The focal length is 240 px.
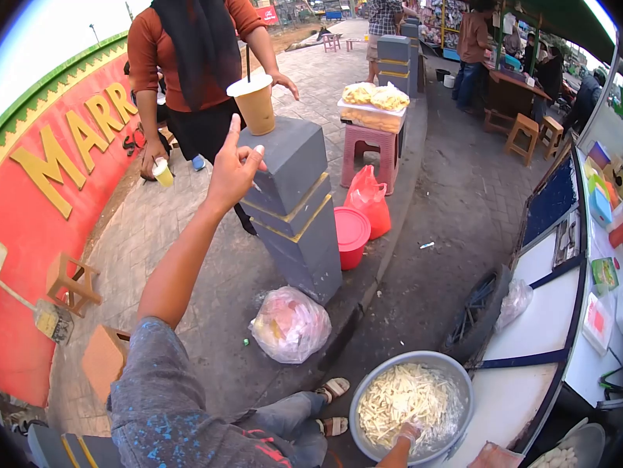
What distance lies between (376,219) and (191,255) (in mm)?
968

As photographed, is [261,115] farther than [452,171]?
No

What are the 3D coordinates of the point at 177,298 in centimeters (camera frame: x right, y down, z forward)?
(-20.4, 9.7, 31.4)

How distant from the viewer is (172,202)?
178.6 centimetres

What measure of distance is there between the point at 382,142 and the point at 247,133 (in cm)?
95.0

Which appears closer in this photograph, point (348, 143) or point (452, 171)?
point (348, 143)

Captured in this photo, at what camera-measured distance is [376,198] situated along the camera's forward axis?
1.06 metres

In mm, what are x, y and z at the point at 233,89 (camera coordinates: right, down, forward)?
(-151, -277, 380)

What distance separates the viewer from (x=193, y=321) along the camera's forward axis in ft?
4.05

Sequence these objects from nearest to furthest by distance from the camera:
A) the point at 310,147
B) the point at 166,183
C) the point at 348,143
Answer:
the point at 310,147
the point at 166,183
the point at 348,143

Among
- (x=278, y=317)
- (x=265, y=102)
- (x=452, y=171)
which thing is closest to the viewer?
(x=265, y=102)

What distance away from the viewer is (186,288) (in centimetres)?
33.1

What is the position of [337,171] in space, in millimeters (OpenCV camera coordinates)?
(193, -459, 1722)

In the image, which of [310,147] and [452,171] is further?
[452,171]

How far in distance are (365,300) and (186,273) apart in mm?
1063

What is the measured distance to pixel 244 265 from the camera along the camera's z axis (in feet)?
4.42

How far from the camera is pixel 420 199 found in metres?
1.78

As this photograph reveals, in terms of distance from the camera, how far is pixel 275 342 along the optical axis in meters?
1.01

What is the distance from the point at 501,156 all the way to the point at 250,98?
2.70 meters

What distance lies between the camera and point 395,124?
1.12 meters

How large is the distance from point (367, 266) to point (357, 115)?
82.6 cm

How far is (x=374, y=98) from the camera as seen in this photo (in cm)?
106.5

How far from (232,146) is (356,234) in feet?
2.71
